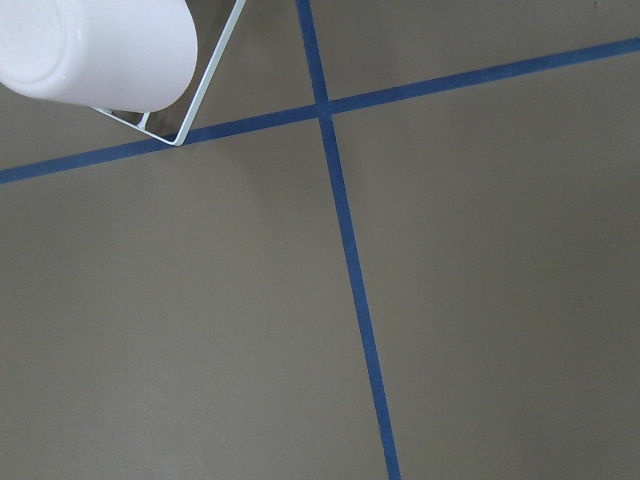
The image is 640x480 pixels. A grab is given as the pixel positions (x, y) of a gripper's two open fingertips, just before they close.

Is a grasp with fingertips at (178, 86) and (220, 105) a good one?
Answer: Yes

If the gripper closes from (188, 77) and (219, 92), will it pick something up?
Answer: Yes

